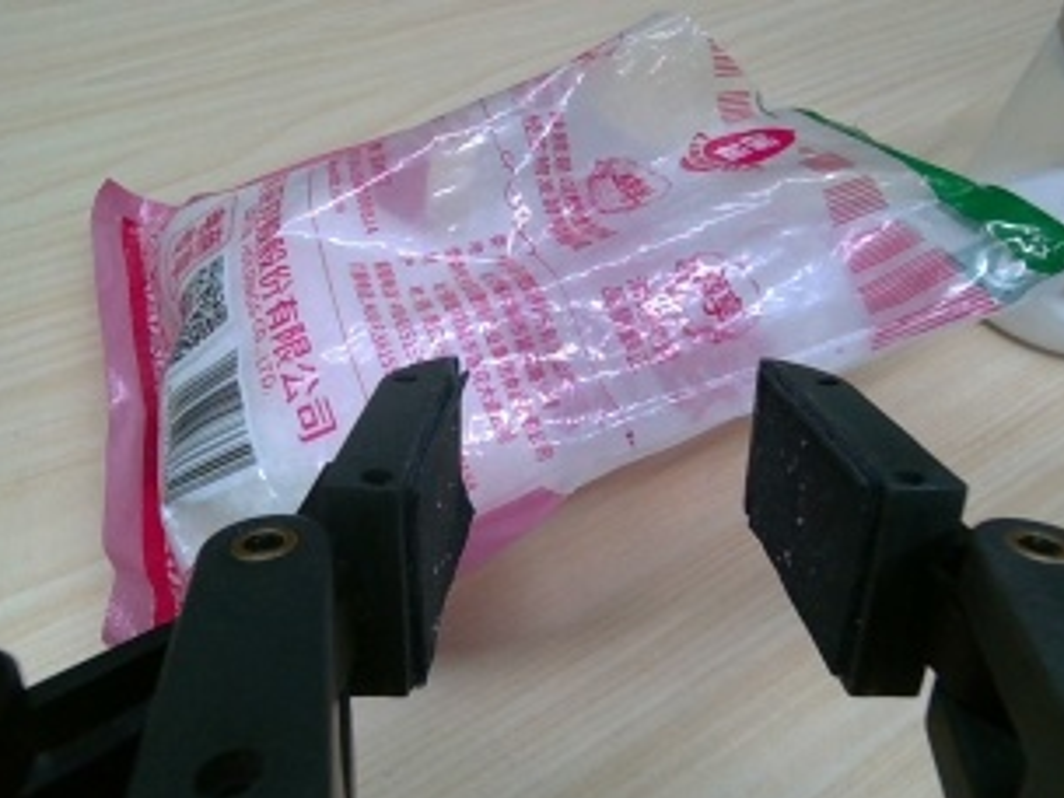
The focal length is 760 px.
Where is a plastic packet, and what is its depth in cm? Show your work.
Location: (614, 236)
Edges: (109, 427), (950, 173)
Apparent size = √((950 - 109)² + (427 - 173)²) = 879 px
Real size ≈ 19.9 cm
Distance = focal length × real size / apparent size = 760 × 19.9 / 879 = 17.2 cm
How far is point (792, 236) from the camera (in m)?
0.162
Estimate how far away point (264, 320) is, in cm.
15.5
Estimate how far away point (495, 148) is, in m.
0.170
